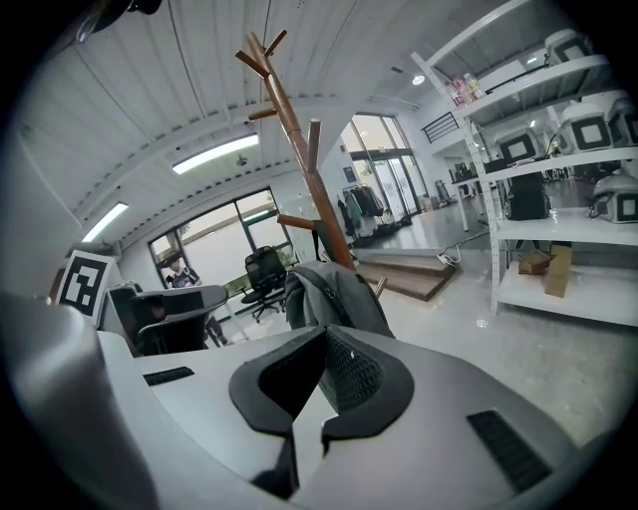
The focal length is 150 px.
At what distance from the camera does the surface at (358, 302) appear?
approximately 19 cm
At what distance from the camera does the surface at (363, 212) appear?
approximately 356 cm
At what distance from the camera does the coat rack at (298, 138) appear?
approximately 25 cm
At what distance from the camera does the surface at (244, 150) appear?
approximately 217 cm
